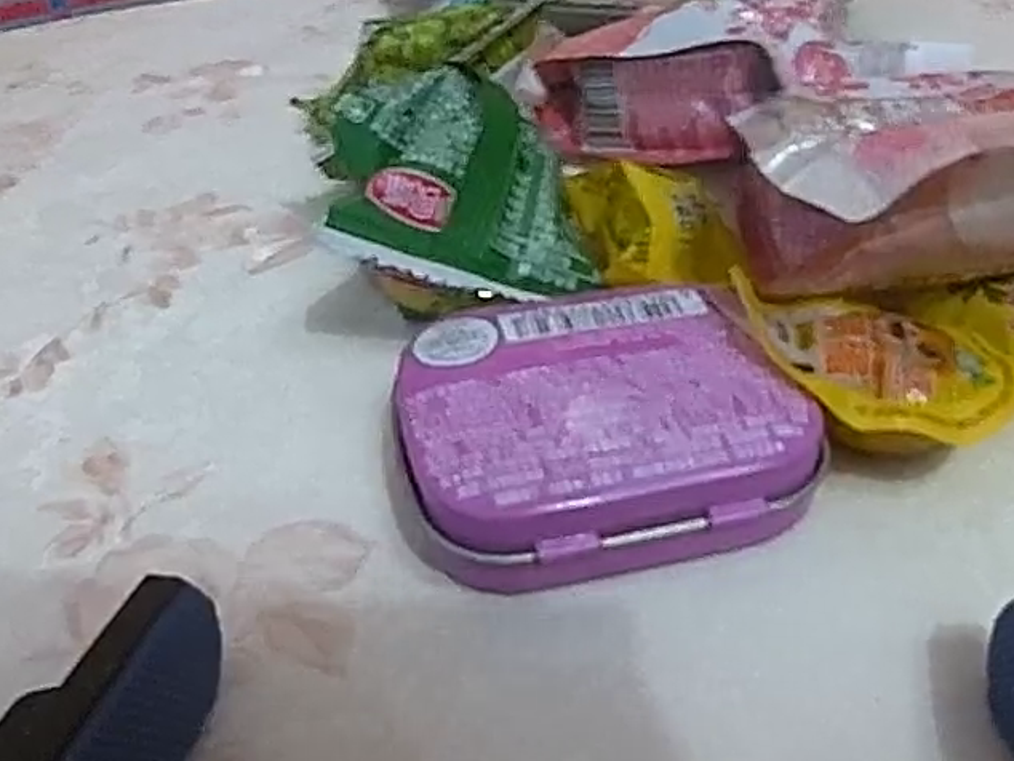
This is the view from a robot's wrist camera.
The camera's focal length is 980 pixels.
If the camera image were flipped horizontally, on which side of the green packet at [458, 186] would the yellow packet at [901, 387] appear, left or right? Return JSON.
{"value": "left"}

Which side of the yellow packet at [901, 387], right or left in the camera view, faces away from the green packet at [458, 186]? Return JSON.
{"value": "right"}

